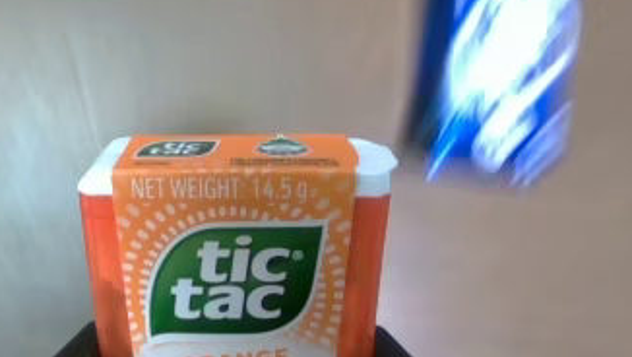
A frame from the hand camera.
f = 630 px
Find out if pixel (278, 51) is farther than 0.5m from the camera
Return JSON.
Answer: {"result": false}
